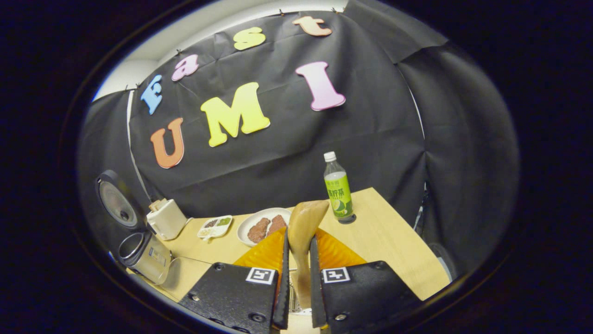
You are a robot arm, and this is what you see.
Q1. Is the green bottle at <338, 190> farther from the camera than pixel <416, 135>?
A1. no

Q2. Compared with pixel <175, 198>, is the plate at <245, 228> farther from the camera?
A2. no

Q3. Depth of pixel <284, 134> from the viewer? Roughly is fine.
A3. ~67 centimeters

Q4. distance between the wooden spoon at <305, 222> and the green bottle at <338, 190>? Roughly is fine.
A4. ~29 centimeters

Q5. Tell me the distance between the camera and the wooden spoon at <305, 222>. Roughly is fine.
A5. ~11 centimeters

